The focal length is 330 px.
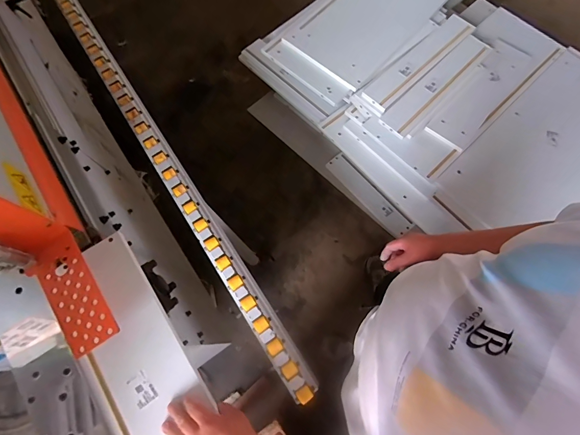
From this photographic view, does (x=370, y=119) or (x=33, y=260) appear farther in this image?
(x=370, y=119)

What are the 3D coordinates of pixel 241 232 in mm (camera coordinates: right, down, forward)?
(-221, 70, 1561)

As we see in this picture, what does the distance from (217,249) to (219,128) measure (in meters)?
1.396

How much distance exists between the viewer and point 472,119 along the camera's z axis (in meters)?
1.047

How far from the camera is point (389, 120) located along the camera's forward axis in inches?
40.57

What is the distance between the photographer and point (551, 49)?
1.124 m

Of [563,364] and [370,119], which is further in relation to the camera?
[370,119]

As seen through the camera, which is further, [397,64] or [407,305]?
[397,64]

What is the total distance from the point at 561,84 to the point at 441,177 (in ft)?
1.813

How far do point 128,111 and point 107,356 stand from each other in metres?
0.559

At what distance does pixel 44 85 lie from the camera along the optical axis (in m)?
1.117

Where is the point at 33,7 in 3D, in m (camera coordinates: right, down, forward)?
(-1.476, -1.219, 2.040)

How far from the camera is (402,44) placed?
1.177 m

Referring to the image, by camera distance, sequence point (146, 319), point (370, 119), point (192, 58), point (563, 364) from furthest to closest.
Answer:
point (192, 58) → point (370, 119) → point (146, 319) → point (563, 364)

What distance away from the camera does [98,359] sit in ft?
2.039

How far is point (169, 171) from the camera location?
30.59 inches

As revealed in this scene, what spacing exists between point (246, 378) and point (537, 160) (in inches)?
54.52

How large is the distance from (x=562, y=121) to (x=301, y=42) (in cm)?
89.3

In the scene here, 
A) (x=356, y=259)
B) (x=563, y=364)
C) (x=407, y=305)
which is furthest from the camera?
(x=356, y=259)

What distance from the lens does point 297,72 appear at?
1.092 m

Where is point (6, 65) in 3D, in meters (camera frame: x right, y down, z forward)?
(-0.734, -0.396, 0.921)

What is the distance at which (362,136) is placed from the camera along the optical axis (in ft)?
3.669

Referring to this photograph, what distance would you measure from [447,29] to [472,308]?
1217 millimetres
